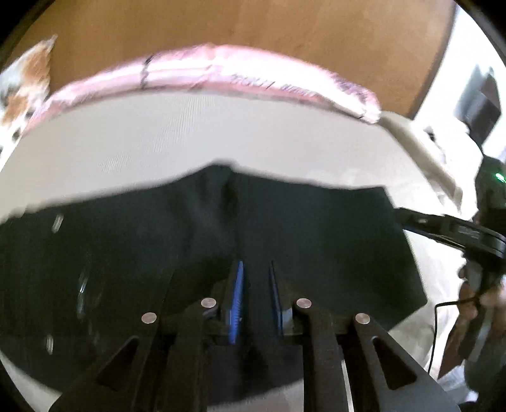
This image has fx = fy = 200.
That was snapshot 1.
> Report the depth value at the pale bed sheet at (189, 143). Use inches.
10.2 in.
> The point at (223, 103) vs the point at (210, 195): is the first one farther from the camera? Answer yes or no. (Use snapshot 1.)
Yes.
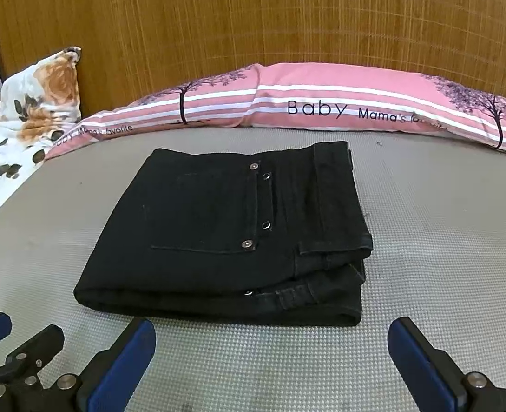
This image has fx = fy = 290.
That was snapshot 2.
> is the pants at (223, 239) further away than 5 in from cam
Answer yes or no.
Yes.
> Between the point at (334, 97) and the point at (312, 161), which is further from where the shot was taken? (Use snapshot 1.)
The point at (334, 97).
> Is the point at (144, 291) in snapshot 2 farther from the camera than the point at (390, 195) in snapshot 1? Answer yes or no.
No.
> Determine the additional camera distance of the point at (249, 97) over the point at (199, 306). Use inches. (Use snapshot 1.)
12.3 in.
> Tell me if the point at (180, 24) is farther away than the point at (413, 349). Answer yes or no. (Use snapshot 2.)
Yes.
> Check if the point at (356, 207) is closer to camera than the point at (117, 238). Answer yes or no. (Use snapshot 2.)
Yes.
